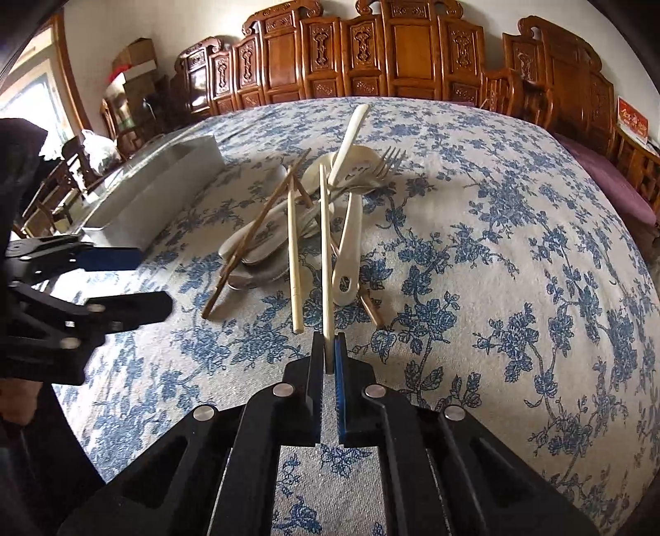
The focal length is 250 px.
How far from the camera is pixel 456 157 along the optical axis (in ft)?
0.85

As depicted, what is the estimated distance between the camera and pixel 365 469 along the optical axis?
0.299 feet

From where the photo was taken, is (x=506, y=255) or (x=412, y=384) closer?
(x=412, y=384)

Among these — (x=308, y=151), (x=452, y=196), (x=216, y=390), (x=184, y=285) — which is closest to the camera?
(x=216, y=390)

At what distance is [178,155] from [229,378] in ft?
1.25

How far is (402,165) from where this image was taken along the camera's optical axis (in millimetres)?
254

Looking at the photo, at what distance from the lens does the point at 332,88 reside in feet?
3.44

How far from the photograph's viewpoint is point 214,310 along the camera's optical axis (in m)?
0.16

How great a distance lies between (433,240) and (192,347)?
0.18 meters

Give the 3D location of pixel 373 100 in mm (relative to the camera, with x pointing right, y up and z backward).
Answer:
(108, 429, -499)

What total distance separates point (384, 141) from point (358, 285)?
0.25m

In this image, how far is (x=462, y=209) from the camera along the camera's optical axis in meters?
0.20

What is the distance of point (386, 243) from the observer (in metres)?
0.18

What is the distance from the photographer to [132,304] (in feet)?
0.33

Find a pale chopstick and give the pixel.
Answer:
[325, 256]

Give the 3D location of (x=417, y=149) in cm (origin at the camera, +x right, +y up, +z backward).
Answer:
(11.4, 16.4, -28.1)

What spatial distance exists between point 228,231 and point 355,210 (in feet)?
0.39

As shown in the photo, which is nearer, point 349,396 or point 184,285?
point 349,396
